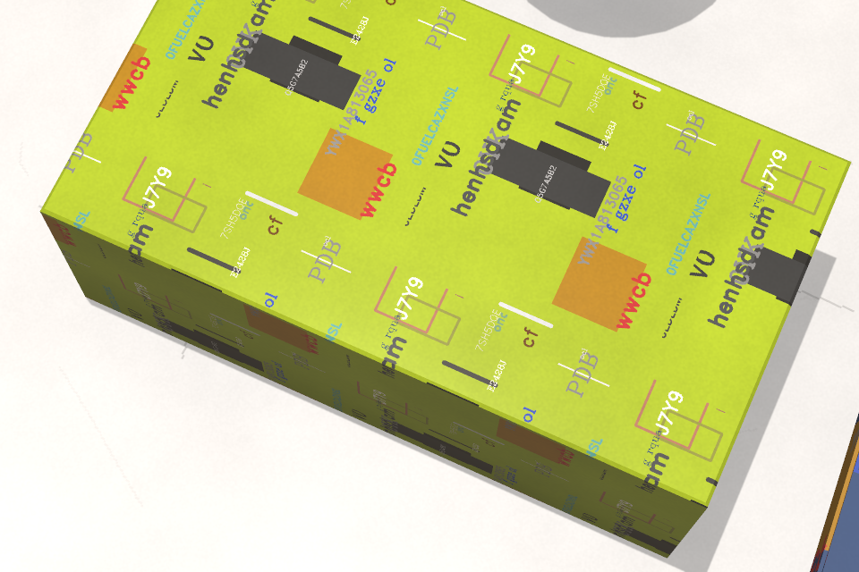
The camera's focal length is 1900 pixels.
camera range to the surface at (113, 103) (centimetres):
42.7
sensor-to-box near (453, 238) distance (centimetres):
41.9
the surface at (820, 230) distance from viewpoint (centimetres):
42.1
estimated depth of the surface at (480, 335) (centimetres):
41.2
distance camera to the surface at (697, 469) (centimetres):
40.4
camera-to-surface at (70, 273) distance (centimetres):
48.3
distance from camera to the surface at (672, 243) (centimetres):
41.9
